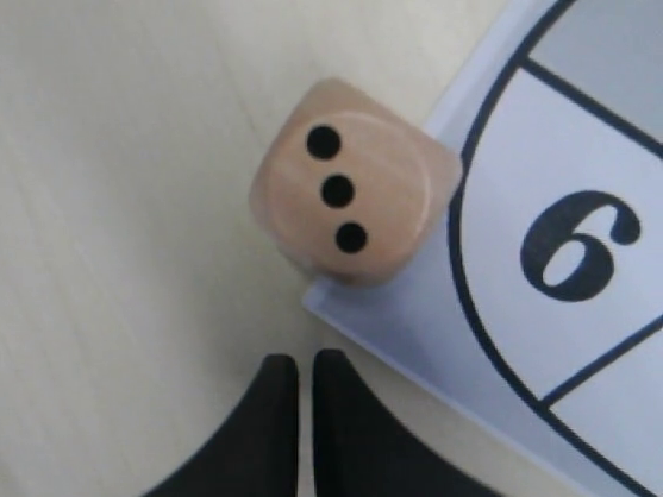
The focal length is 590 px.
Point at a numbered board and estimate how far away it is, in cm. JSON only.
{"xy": [568, 391], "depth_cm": 12.7}
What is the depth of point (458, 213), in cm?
12.3
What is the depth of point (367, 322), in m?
0.131
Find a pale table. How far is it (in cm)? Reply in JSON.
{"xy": [81, 176], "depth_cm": 13.3}
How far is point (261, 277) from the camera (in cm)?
13.2
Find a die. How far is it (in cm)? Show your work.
Pixel: (356, 181)
Edges: (274, 141), (423, 239)
Apparent span = √((423 - 274)² + (239 - 141)²) = 178 px
Real span ≈ 3.0 cm
Depth = focal length · real span / apparent span = 590 · 3.0 / 178 = 9.9 cm
